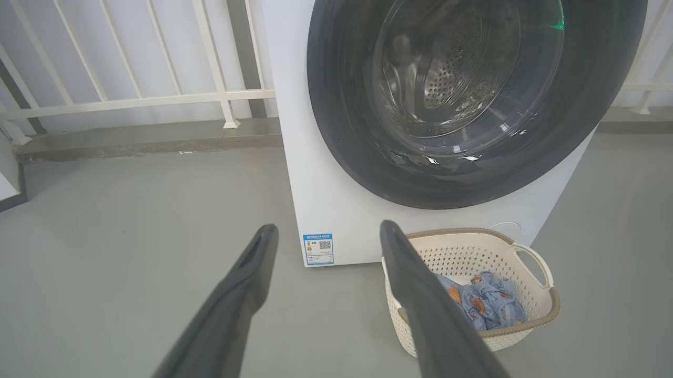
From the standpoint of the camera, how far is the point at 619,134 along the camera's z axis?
1.251 m

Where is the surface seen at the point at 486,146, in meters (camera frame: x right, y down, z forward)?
(0.275, -0.067, 0.469)

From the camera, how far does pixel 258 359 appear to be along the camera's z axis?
476mm

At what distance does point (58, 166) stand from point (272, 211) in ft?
3.558

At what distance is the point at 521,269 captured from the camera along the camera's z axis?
49.3 centimetres

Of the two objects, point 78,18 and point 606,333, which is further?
point 78,18

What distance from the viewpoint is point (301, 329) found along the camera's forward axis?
0.519 m

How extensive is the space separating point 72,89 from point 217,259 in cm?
105.3

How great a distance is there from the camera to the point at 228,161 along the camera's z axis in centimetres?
110.3

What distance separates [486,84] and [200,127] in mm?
1177

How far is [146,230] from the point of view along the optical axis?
0.764 meters

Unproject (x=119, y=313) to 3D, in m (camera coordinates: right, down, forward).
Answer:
(-0.468, 0.282, 0.551)

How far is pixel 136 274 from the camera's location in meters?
0.635

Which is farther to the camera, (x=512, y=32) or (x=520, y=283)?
(x=520, y=283)

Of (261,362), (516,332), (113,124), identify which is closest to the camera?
(516,332)

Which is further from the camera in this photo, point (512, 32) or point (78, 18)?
point (78, 18)

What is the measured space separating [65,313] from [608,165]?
1.804 meters

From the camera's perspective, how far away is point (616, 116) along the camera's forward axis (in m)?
1.273

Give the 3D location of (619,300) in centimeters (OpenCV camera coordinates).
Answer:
(62.5, 25.7, 53.7)

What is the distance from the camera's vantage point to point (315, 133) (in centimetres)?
42.5

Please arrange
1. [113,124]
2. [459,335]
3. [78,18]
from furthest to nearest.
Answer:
[113,124], [78,18], [459,335]

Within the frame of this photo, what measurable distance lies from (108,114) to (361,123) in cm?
137.5

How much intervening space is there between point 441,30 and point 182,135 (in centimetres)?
113.4
